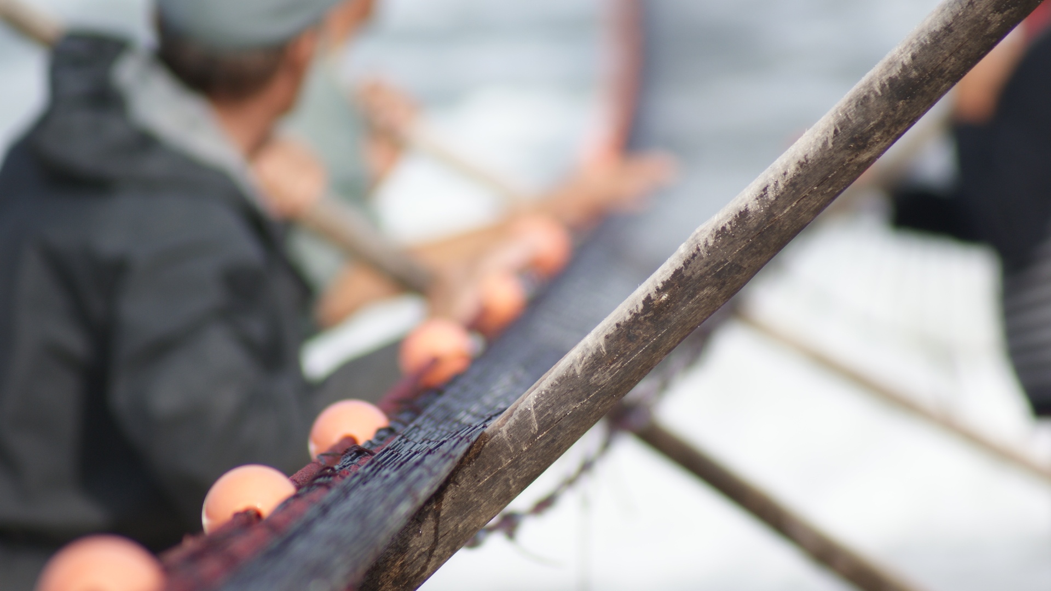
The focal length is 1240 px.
Input: Along its longest axis, how long is the orange float at (244, 494)?
A. 0.17m
B. 0.10m
Output: B.
Input: How far away does the orange float at (244, 494) sit from the point where this was shot?
A. 0.40m
B. 0.89m
C. 1.33m
D. 0.59m
Output: C.
